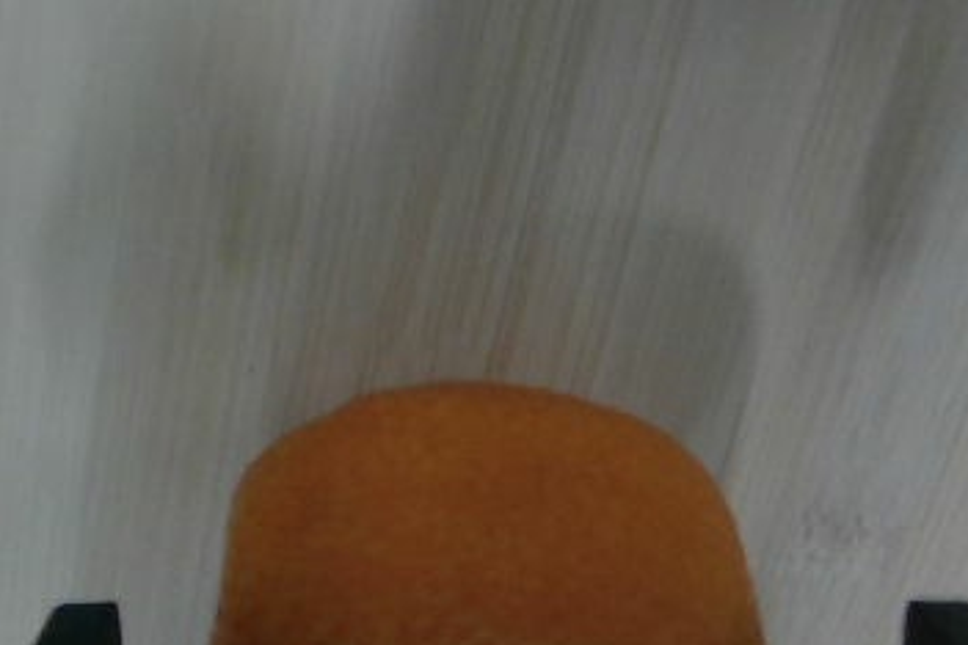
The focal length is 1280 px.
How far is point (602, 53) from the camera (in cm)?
16.7
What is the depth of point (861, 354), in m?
0.188
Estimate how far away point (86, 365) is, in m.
0.176
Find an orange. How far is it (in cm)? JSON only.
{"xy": [489, 629], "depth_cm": 13.5}
